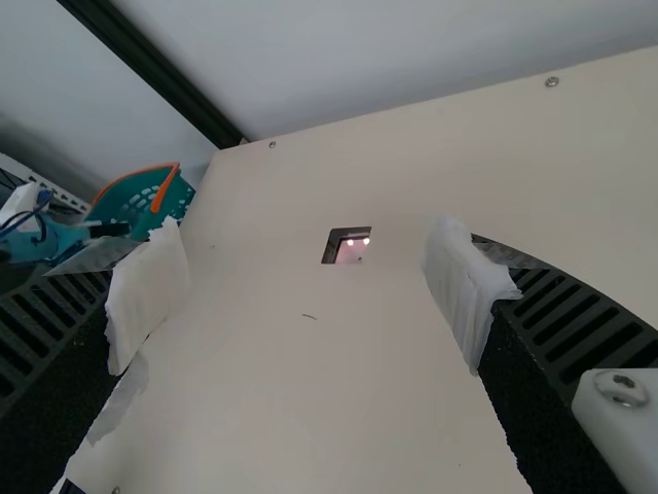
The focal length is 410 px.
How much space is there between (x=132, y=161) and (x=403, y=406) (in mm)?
989

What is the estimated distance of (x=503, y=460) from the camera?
31.1cm

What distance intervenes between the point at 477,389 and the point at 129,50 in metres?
0.704

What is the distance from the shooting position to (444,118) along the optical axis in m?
0.520

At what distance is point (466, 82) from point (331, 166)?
0.733ft

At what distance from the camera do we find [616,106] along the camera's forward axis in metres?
0.399

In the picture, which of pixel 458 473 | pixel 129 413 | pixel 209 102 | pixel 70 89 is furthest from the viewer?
pixel 70 89

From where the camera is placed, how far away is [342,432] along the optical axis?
393mm

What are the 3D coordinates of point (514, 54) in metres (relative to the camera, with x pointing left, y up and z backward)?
(-0.235, 0.245, -0.508)

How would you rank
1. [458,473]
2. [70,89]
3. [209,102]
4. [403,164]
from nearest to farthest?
[458,473]
[403,164]
[209,102]
[70,89]

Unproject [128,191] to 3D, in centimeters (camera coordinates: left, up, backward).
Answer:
(46.1, 12.5, -91.8)

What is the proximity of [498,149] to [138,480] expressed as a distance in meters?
0.596

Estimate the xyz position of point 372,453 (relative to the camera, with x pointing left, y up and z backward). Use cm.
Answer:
(-3.9, -19.0, -36.8)

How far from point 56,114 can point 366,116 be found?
806 millimetres

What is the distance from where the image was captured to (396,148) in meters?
0.542

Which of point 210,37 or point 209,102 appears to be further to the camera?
point 209,102

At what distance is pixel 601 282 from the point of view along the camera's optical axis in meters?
0.332

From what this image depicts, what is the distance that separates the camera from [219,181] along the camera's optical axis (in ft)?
2.491

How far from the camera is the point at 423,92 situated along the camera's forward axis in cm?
60.5

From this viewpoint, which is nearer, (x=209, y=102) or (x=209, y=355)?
(x=209, y=355)

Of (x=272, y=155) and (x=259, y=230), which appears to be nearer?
(x=259, y=230)

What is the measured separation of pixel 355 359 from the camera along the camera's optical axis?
1.391ft

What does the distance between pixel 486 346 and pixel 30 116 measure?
1.266m
